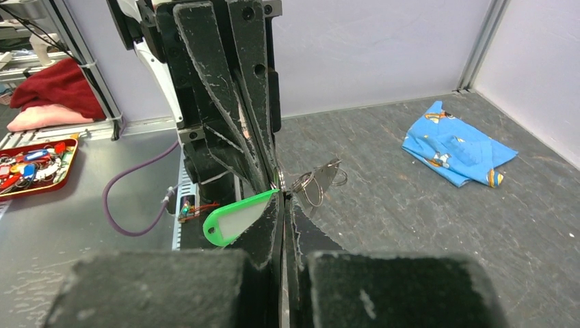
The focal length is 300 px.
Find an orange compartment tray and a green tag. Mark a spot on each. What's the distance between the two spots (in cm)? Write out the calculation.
Orange compartment tray: at (43, 186), depth ≈ 61.2 cm
Green tag: at (228, 221), depth ≈ 14.8 cm
Gap in the image plane ≈ 48.3 cm
Depth gap = 61.2 - 14.8 = 46.4 cm
Straight-line distance = √(gap in the image plane² + depth gap²) = √(48.3² + 46.4²) = 67.0 cm
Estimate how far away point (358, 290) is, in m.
0.031
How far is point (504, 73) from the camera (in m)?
0.786
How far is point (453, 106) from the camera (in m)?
0.805
